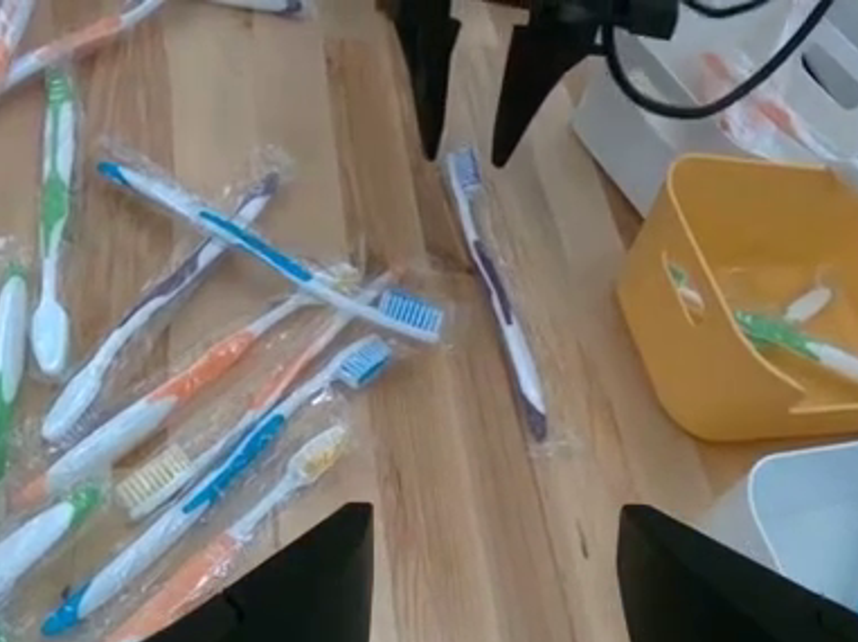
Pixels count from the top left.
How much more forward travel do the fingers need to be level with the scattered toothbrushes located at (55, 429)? The scattered toothbrushes located at (55, 429) is 16.0 centimeters ahead.
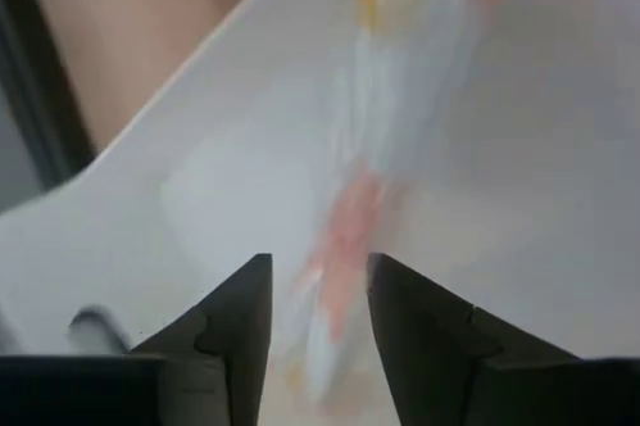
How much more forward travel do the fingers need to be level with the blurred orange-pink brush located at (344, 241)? The blurred orange-pink brush located at (344, 241) is 4.6 centimeters ahead.
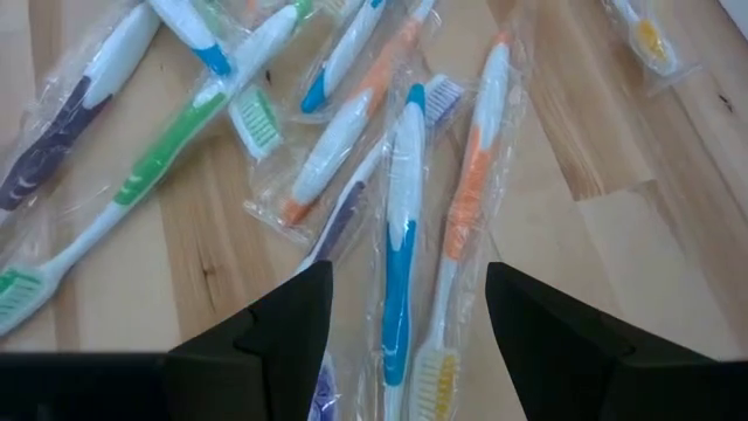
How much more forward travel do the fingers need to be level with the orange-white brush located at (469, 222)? The orange-white brush located at (469, 222) is 5.5 centimeters ahead.
